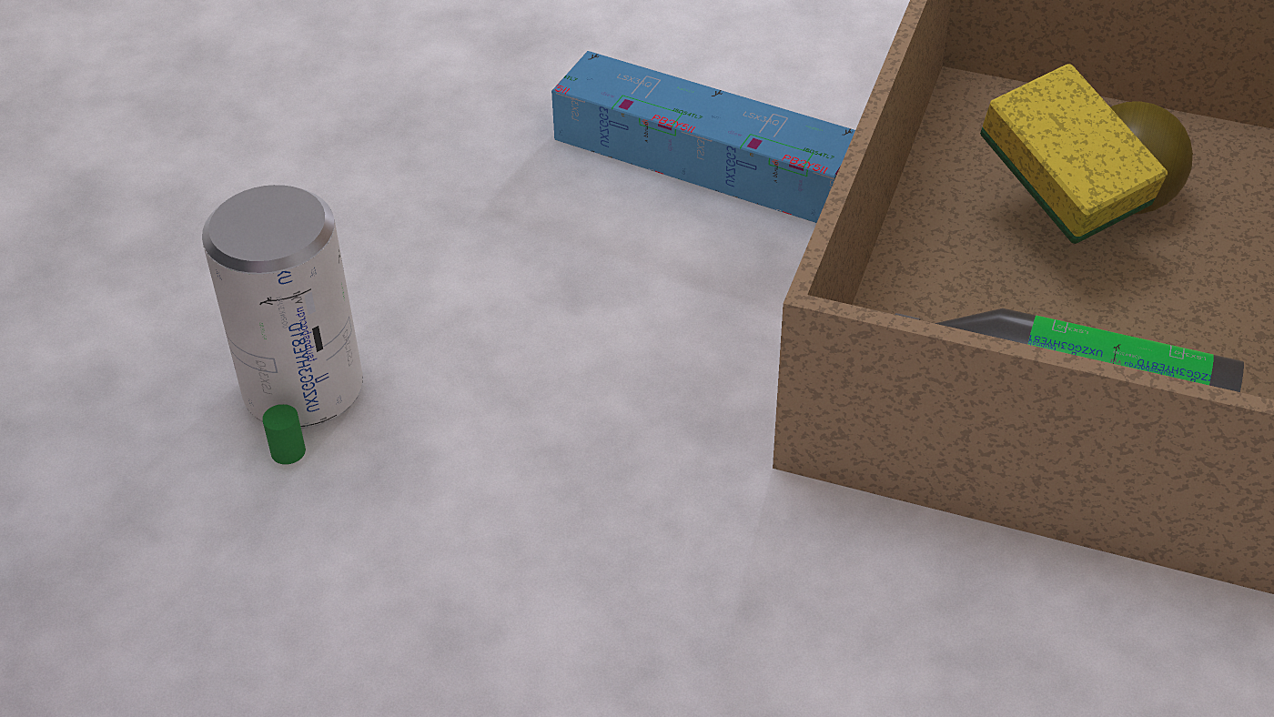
> Range to the cap seen at (284, 434)?
(1) 49.2 centimetres
(2) 90.4 centimetres
(2)
> Range to the can seen at (284, 302)?
(1) 86.8 centimetres
(2) 144.0 centimetres
(1)
> Range to the box seen at (700, 135)?
(1) 104.7 centimetres
(2) 205.1 centimetres
(1)
> Range to the sponge seen at (1072, 153)?
(1) 31.6 centimetres
(2) 18.1 centimetres
(3) 96.8 centimetres
(4) 55.3 centimetres
(3)
> Range to the surface at (104, 193)?
(1) 107.9 centimetres
(2) 255.3 centimetres
(3) 166.0 centimetres
(1)
